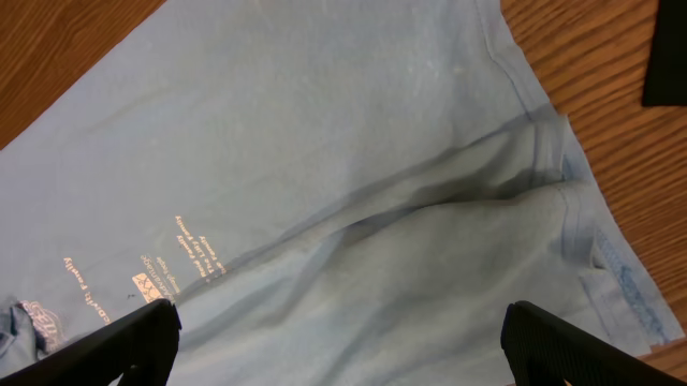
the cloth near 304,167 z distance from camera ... 24 cm
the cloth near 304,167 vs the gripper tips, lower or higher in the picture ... higher
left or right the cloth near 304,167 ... left
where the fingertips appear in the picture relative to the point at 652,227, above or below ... below
